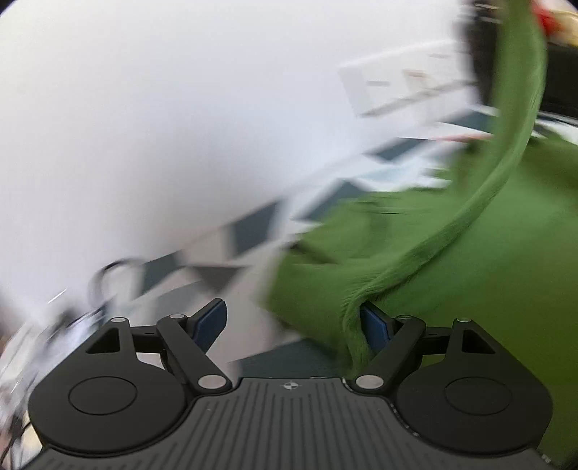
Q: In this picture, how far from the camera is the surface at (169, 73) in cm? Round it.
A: around 32 cm
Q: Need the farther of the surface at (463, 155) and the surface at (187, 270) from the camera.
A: the surface at (187, 270)
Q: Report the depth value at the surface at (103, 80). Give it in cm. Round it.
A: around 29 cm
